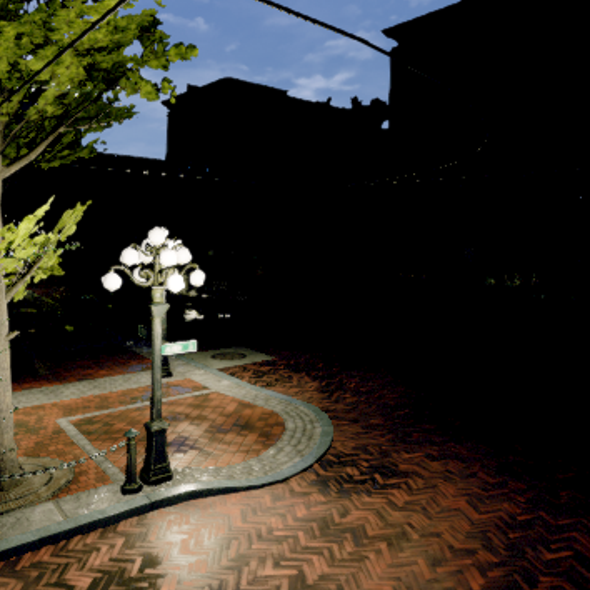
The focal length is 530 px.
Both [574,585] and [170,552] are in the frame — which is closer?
[574,585]

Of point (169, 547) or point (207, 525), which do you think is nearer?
point (169, 547)

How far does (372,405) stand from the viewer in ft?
39.4

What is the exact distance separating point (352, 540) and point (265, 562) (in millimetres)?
1121

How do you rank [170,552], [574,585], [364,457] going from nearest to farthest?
1. [574,585]
2. [170,552]
3. [364,457]

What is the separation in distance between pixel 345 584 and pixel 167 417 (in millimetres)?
5878

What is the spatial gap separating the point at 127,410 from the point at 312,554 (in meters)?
6.08

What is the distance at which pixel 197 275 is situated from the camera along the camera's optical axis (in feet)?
27.0

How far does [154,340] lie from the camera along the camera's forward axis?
8014mm

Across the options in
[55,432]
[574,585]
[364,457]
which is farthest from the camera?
[55,432]

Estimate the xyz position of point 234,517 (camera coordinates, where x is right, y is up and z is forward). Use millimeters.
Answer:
(-758, -2954, 7471)

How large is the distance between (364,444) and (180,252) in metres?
4.86

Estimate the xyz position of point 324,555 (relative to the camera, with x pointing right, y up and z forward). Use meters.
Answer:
(0.39, -3.09, 6.55)

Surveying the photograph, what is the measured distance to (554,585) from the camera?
5.85m

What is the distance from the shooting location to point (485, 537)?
6.82 meters

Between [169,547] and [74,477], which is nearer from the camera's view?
[169,547]

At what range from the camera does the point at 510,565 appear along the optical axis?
6.23 m

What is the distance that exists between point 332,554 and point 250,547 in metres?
1.00

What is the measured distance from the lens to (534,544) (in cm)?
663

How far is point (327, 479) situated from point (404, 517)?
154 cm

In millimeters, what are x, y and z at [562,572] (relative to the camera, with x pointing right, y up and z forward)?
(3121, -3194, 6070)

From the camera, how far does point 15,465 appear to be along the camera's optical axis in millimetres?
8219

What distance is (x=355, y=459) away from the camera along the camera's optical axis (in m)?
9.27
